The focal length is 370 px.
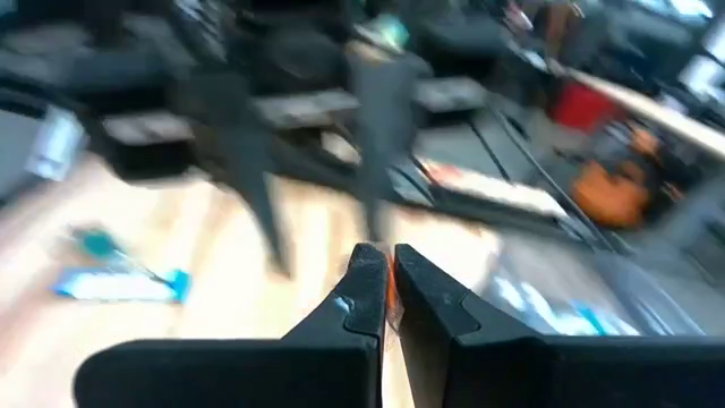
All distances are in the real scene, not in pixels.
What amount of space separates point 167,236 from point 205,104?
0.285 meters

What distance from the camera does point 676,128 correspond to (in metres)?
2.333

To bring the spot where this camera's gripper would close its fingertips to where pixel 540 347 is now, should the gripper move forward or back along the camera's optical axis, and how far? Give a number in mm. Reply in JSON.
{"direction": "back", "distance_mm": 71}

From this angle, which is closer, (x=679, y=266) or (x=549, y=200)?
(x=549, y=200)

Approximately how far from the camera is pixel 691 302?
7.584 feet

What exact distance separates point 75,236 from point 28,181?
0.102 m

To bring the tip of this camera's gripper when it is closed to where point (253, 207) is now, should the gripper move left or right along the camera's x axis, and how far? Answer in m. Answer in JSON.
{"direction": "left", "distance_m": 0.046}

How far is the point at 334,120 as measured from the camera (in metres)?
0.176

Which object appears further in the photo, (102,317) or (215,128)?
(102,317)

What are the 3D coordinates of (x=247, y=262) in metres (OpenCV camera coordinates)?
(-0.115, 0.062, 0.378)

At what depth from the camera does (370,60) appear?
5.98 inches

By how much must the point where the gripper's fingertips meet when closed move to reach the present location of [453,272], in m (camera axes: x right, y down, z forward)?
(0.108, 0.071, 0.355)

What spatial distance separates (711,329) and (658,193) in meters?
0.916

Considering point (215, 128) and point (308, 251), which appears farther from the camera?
point (308, 251)

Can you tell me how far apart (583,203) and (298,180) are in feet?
9.164

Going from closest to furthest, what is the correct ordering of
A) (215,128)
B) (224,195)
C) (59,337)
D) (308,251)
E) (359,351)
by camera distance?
1. (359,351)
2. (215,128)
3. (59,337)
4. (308,251)
5. (224,195)

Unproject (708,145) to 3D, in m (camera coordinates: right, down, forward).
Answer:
(2.047, -0.328, 2.144)

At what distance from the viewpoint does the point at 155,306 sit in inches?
12.09

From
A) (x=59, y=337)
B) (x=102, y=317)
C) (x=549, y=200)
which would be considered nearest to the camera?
(x=59, y=337)

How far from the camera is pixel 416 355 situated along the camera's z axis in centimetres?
8.0

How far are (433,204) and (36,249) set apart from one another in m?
0.462

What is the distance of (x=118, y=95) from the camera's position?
137 mm

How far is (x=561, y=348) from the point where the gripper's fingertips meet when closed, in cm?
7.4

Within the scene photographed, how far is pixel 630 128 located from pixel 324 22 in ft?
11.577

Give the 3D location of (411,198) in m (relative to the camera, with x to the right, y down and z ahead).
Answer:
(0.077, -0.004, 0.551)

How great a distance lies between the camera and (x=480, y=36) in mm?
158

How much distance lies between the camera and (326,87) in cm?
16.6
